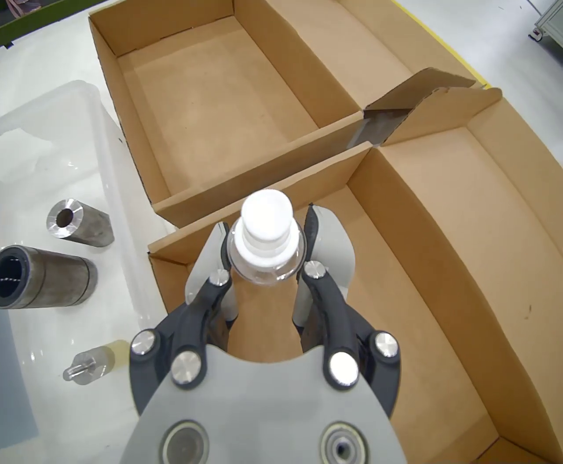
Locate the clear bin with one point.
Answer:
(66, 100)

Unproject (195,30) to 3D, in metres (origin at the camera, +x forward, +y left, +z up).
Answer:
(0.316, 0.126, 0.305)

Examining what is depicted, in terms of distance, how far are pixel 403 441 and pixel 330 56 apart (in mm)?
393

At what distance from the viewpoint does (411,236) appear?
0.191 meters

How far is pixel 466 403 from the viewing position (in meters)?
0.181

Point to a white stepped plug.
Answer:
[267, 246]

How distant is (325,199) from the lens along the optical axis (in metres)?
0.239

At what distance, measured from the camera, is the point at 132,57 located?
0.302 m

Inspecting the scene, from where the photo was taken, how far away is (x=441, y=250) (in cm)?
16.7

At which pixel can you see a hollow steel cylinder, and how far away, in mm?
(79,221), 181 mm

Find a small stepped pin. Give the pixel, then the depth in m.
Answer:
(88, 365), 0.151 m

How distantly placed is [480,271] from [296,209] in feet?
0.553

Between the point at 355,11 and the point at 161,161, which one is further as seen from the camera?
the point at 355,11

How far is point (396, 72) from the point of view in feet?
0.936

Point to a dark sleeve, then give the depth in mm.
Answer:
(43, 277), 158 mm

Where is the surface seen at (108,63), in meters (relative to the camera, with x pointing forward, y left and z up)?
(0.243, 0.206, 0.199)

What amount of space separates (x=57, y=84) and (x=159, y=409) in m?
0.474

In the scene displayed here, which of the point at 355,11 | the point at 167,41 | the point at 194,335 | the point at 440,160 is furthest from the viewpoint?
the point at 355,11

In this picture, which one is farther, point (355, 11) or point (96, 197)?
point (355, 11)

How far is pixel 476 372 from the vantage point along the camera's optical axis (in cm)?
17.8

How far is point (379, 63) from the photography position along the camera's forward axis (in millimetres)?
271

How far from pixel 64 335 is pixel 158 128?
0.837 ft
